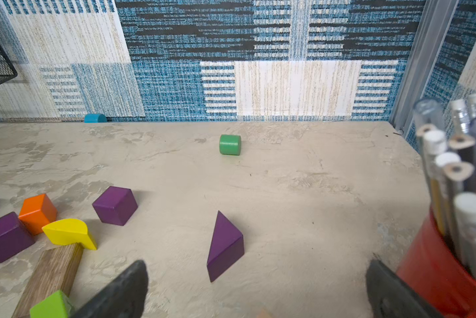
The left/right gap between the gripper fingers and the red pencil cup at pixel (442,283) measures 8.8 cm to the right.
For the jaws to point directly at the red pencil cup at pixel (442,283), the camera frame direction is down.
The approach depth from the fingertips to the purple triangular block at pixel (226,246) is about 8.4 cm.
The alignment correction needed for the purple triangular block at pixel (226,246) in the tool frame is 3.0 cm to the left and 7.7 cm down.
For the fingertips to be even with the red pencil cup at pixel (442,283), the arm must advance 0.7 cm.
